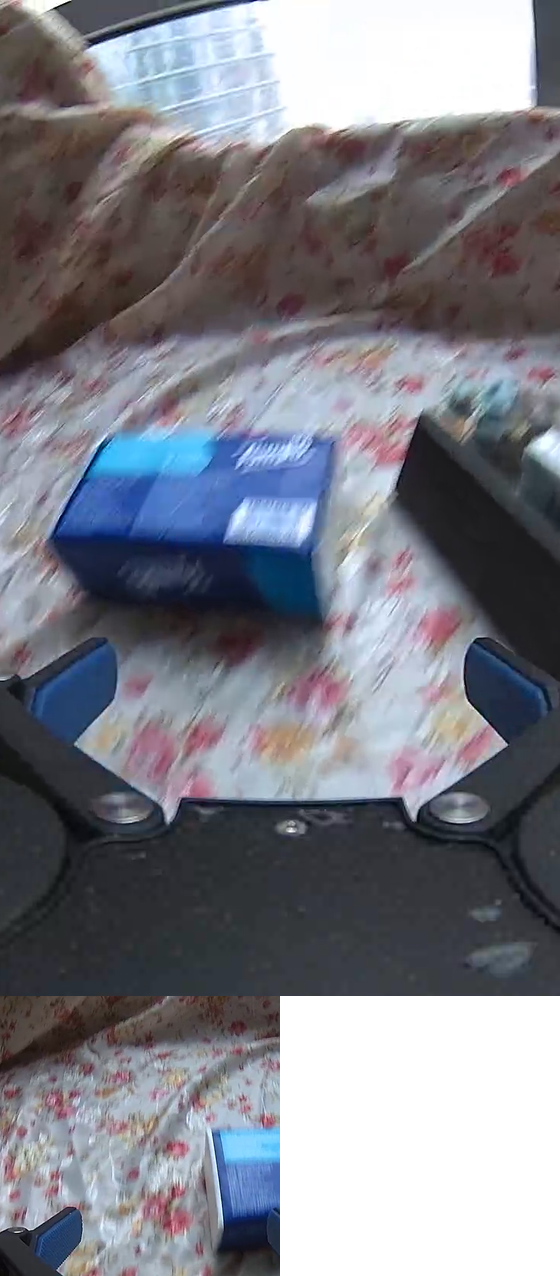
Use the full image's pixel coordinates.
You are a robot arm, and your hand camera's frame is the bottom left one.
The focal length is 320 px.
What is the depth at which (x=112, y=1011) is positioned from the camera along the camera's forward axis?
49.4 cm

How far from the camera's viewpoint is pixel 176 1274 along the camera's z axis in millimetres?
252

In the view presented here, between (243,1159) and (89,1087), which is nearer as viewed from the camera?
(243,1159)

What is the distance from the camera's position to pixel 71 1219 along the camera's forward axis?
0.435ft

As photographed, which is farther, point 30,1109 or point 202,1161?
point 30,1109

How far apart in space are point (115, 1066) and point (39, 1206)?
222 millimetres

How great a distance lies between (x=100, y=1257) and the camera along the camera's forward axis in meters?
0.268

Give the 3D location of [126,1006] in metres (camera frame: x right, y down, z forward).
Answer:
(-0.025, -0.206, 0.485)

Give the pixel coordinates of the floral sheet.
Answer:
(43, 1136)

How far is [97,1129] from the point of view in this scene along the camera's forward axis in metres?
0.364

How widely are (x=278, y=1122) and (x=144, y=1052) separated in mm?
213

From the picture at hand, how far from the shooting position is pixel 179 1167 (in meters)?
0.321

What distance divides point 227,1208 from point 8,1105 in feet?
1.026

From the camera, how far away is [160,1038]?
0.470 m

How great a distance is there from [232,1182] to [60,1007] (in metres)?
0.357

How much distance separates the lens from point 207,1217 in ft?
0.923

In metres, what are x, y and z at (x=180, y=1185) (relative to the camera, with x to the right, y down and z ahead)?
(0.039, 0.047, 0.308)

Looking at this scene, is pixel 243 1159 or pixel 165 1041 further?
pixel 165 1041
